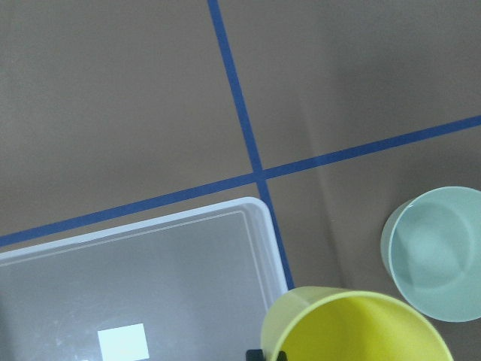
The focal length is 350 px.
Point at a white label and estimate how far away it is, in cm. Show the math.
Location: (122, 342)
Edges: (100, 349), (145, 340)
Size in the image = √((145 - 100)² + (349 - 340)²) = 46 px
Actual size ≈ 4.3 cm
Depth = focal length · actual size / size in the image = 350 · 4.3 / 46 = 32.7 cm
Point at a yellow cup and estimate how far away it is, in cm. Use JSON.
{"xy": [353, 331], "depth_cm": 21.5}
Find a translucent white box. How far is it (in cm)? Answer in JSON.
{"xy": [151, 286], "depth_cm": 32.3}
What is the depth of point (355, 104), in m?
0.330
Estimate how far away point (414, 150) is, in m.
0.331
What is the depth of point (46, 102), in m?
0.322
